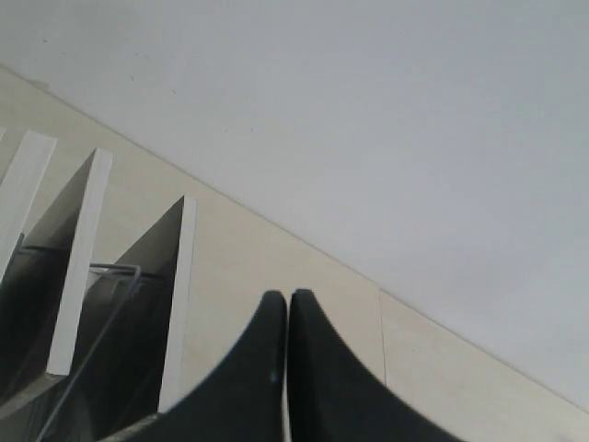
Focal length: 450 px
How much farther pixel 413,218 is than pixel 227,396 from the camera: 58.3 centimeters.
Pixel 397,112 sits 53.2 centimeters from the camera.
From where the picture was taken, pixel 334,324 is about 67.3 centimeters away.
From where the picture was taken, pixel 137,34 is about 50.1 centimeters away.
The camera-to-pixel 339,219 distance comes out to 67.1 centimeters.
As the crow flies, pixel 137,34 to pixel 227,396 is 50.7 centimeters.
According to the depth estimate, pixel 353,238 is 69.9 centimeters from the camera.
